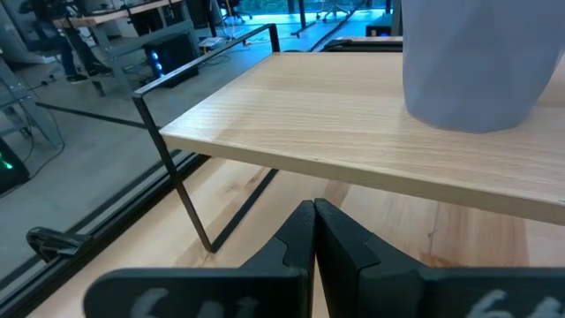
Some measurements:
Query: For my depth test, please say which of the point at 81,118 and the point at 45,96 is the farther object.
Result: the point at 45,96
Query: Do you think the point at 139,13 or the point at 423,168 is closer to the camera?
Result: the point at 423,168
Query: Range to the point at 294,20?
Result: about 12.9 ft
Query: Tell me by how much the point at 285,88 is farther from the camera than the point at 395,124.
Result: about 0.2 ft
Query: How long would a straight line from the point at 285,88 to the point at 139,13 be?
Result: about 12.0 ft
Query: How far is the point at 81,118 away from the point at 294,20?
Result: about 9.4 ft
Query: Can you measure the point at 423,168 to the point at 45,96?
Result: about 15.3 ft
